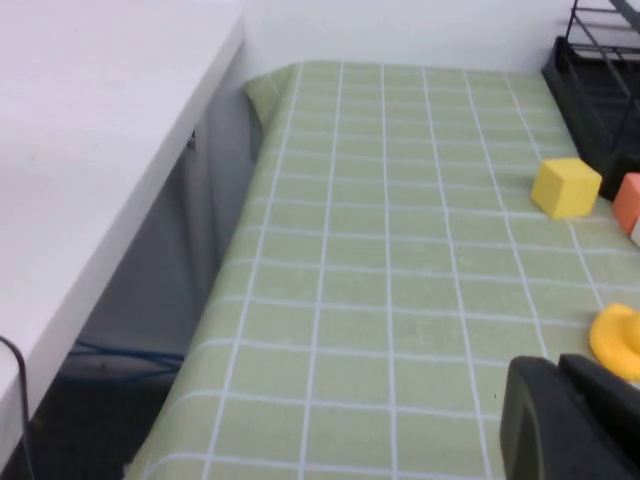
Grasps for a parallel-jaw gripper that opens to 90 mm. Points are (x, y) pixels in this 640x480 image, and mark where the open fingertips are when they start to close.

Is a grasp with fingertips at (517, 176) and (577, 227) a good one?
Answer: Yes

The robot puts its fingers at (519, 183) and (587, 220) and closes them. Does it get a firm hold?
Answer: Yes

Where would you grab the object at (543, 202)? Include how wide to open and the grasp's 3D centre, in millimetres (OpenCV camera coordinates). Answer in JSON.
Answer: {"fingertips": [[521, 183], [606, 212]], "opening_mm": 69, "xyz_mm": [202, -42, 499]}

